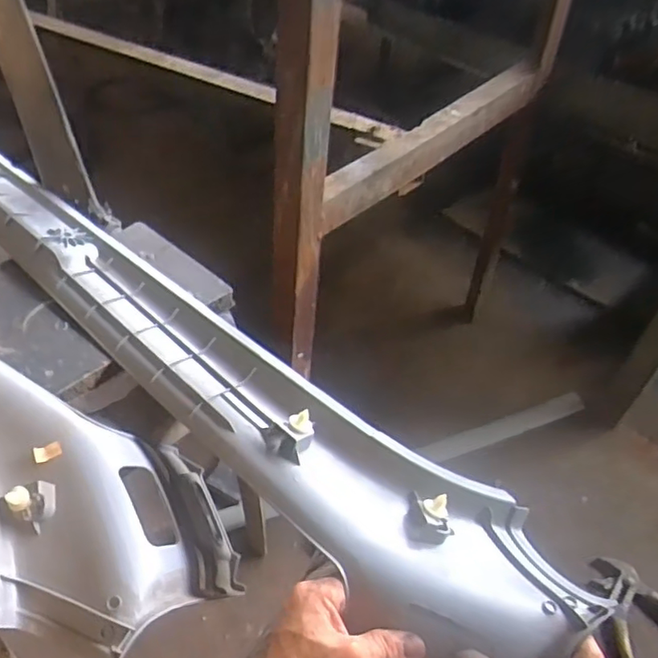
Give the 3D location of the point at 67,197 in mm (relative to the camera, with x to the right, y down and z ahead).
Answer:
(-290, -139, 664)

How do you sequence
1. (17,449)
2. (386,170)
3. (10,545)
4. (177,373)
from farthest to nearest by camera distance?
(386,170), (177,373), (17,449), (10,545)

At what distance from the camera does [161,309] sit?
0.546m

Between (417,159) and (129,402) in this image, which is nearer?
(129,402)

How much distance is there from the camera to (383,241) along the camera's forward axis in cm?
139.8

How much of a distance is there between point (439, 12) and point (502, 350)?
564mm

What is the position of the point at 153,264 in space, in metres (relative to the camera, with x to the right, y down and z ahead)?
(-0.179, -0.060, 0.604)

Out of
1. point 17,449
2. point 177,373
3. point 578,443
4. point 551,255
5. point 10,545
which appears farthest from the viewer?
point 551,255

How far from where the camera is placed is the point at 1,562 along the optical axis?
361mm

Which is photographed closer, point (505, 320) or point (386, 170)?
point (386, 170)

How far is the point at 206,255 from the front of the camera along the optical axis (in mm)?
1575

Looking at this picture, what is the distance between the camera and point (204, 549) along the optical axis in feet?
1.441

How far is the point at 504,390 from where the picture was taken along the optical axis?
1.191 meters

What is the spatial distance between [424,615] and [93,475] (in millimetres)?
257

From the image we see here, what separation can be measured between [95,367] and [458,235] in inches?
38.02

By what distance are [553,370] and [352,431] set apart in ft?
2.477

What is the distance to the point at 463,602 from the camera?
1.287 feet

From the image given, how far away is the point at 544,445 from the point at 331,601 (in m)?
0.731

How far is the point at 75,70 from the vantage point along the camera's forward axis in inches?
66.77

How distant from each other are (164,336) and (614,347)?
0.806 m

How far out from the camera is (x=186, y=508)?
0.455 m

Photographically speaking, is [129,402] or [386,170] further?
[386,170]

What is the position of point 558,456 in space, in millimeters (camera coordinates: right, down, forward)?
(364, 218, 1009)
